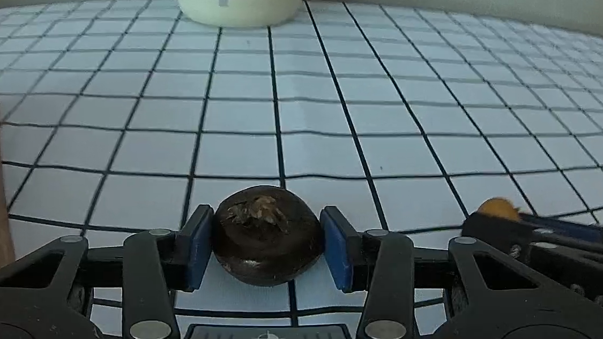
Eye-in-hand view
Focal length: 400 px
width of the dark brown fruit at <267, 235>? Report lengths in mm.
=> 36
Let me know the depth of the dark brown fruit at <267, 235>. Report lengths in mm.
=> 126
